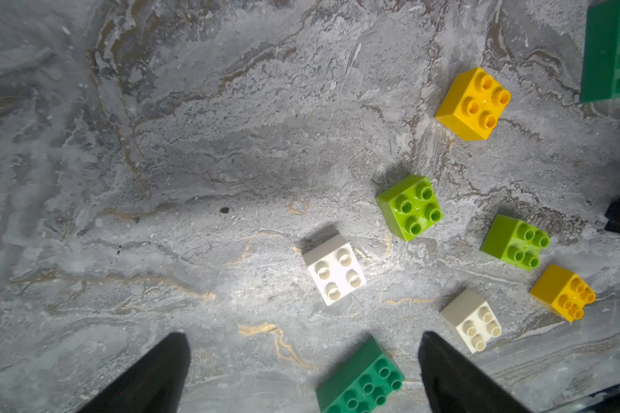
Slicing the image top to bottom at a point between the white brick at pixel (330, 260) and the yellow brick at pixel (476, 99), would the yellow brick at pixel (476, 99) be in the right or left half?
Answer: right
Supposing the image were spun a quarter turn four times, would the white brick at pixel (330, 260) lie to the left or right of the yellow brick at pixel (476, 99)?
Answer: left
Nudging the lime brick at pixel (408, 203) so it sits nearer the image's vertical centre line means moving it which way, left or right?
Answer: left
